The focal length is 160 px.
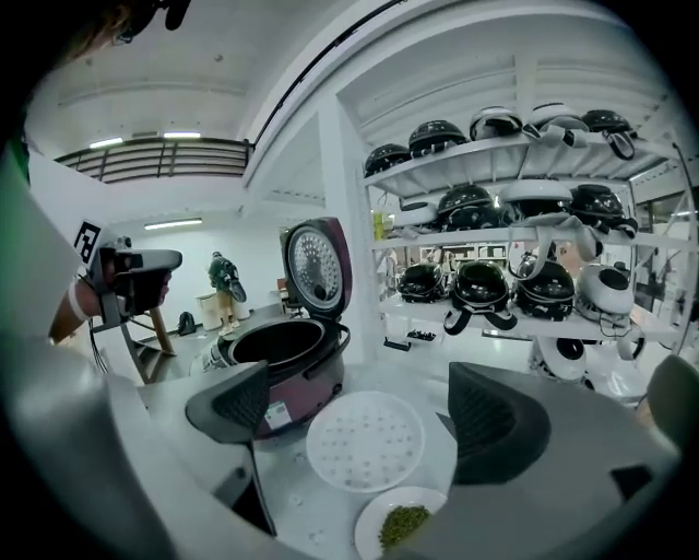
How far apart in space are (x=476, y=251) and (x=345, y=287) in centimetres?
606.1

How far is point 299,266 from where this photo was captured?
1.646 feet

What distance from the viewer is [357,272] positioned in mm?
1078

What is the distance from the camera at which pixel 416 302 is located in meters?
1.08

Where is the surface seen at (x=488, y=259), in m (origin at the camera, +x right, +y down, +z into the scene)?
(4.478, -0.898, 4.538)

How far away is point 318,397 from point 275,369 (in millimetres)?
122

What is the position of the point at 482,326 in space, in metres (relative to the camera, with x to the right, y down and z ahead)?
(0.635, 0.195, 0.683)

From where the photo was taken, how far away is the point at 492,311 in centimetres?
68.1

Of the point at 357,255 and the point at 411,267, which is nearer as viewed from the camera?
the point at 357,255

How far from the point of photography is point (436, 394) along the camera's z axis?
1.07 metres

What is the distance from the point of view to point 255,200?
267.5 centimetres

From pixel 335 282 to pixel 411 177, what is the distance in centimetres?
96.0

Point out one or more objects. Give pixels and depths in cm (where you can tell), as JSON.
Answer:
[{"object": "cooker", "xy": [286, 366], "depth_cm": 28.5}, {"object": "plate", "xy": [370, 524]}, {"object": "tray", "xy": [366, 441]}]

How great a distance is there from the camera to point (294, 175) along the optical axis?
246.2 centimetres

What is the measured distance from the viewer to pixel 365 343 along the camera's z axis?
116.6cm

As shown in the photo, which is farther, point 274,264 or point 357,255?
point 274,264

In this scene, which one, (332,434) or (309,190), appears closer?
(332,434)

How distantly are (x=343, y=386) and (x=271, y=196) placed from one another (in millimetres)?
3664
